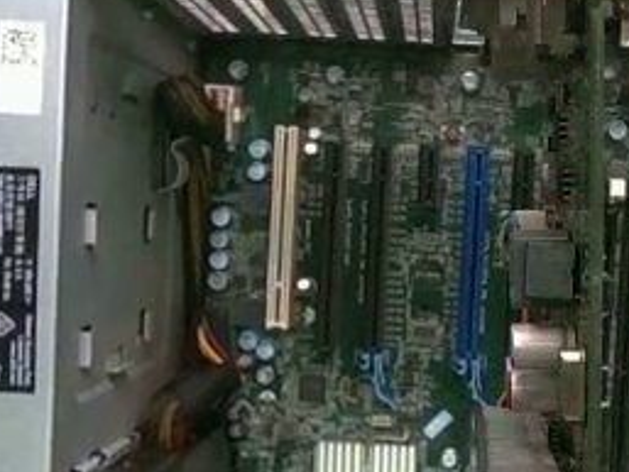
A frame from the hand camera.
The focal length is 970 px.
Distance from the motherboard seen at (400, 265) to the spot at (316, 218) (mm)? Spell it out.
Forty-one millimetres.
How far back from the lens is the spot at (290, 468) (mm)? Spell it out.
Four hundred twenty-seven millimetres.
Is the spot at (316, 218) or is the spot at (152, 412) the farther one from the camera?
The spot at (316, 218).
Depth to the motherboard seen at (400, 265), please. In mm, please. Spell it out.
Four hundred twenty-one millimetres.
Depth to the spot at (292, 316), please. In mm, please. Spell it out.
Four hundred twenty millimetres.
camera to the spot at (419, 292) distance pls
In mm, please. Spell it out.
Four hundred twenty millimetres.
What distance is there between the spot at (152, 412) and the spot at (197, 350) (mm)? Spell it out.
Forty-six millimetres.
